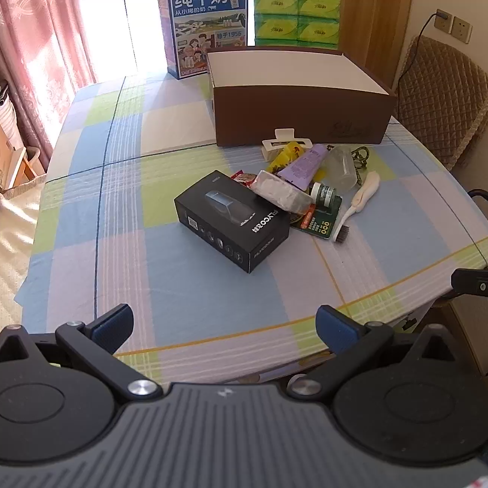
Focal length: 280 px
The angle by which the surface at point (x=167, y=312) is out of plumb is 90°.
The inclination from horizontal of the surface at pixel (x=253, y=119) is 88°.
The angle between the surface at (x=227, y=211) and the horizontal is 0°.
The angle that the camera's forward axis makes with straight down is 34°.
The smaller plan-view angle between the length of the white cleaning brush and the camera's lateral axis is 52°.
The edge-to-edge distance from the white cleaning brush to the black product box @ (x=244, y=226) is 6.4 cm.
